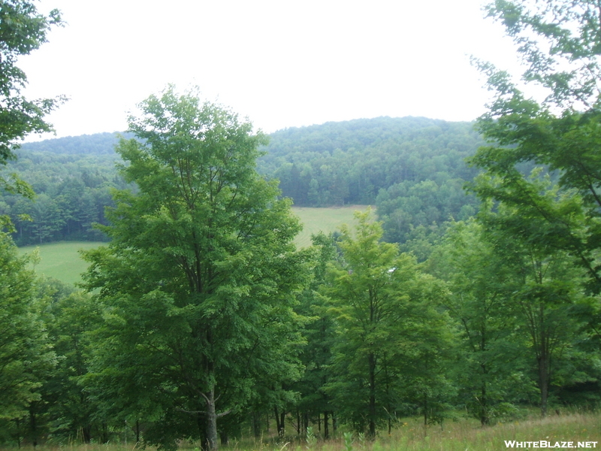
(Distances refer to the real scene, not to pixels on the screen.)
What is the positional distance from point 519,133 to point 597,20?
9.43 ft

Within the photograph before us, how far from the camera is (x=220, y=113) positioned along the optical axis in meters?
11.0

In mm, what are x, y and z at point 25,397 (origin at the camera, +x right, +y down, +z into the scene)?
(-11835, 7379, 17812)

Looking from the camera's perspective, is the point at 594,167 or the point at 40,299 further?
the point at 40,299

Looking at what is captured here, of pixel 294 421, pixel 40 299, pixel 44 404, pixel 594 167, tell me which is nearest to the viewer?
pixel 594 167

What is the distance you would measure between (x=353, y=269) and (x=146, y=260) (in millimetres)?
9425

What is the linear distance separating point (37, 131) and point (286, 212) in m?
6.25

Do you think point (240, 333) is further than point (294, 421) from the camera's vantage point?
No

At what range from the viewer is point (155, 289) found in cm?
991

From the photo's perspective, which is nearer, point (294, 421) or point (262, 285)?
point (262, 285)

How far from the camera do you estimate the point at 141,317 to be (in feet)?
30.7

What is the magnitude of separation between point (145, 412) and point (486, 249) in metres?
13.9

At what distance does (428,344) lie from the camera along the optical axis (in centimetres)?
1537

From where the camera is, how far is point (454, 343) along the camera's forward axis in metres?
16.3

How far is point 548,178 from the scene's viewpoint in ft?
49.0

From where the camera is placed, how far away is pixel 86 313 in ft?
35.0

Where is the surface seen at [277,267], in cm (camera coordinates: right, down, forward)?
(-59, 110, 1072)

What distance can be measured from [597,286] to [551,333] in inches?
339

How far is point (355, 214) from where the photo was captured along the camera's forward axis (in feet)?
57.8

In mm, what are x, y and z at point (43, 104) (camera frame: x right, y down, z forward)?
(-5872, -2760, 9484)

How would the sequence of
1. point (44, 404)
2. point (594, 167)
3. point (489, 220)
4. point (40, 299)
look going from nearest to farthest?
point (594, 167)
point (489, 220)
point (40, 299)
point (44, 404)

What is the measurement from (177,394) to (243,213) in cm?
523

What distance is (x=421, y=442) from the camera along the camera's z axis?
291 inches
